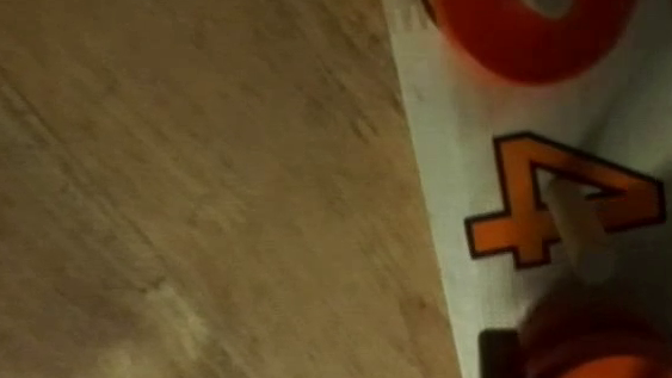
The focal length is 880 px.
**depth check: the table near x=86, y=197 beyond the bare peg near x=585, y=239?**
Yes

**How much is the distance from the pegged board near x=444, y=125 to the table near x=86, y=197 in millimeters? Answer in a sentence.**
The vector from the pegged board near x=444, y=125 to the table near x=86, y=197 has a length of 76 mm.

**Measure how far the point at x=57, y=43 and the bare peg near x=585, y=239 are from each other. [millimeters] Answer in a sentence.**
A straight line from the point at x=57, y=43 to the bare peg near x=585, y=239 would be 108 mm long.

